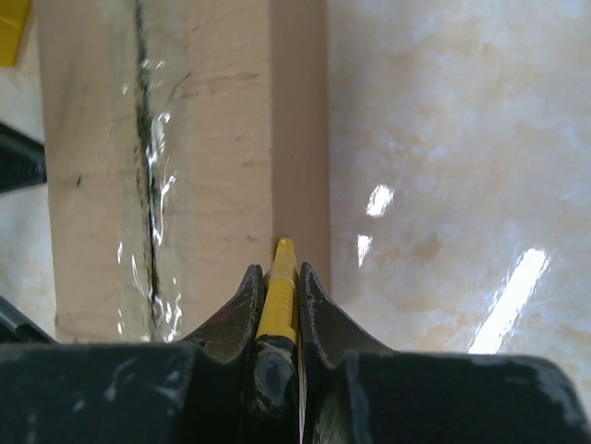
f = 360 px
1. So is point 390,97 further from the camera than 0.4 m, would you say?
no
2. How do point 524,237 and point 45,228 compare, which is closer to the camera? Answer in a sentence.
Point 524,237 is closer to the camera.
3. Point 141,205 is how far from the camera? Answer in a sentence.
I'd say 0.206 m.
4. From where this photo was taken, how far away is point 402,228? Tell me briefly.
Approximately 0.257 m.
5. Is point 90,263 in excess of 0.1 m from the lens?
yes
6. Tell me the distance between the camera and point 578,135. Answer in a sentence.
The camera is 0.215 m from point 578,135.
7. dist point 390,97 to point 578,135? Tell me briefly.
0.116 m
